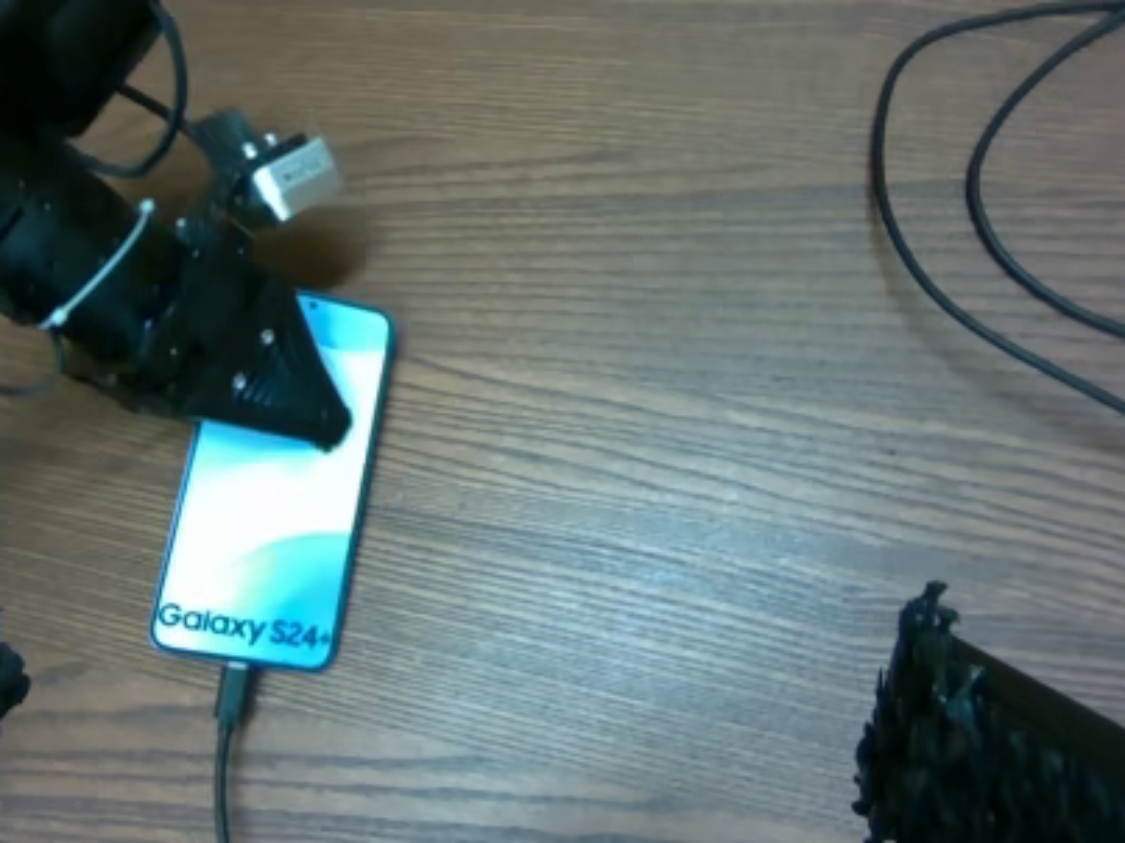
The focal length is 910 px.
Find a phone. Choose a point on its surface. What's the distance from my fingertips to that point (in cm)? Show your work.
Where the fingertips would meet: pixel (444, 669), depth ≈ 9.5 cm
Phone: pixel (261, 554), depth ≈ 37.3 cm
Forward = object depth − fingertip depth = 37.3 − 9.5 = 27.8 cm
Right of the fingertips ≈ -7.6 cm
Down from the fingertips ≈ 5.5 cm
Straight-line distance = √(forward² + right² + down²) = √(27.8² + (-7.6)² + 5.5²) = 29.3 cm
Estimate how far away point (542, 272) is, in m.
0.432
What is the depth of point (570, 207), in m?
0.442
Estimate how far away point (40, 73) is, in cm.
31.9
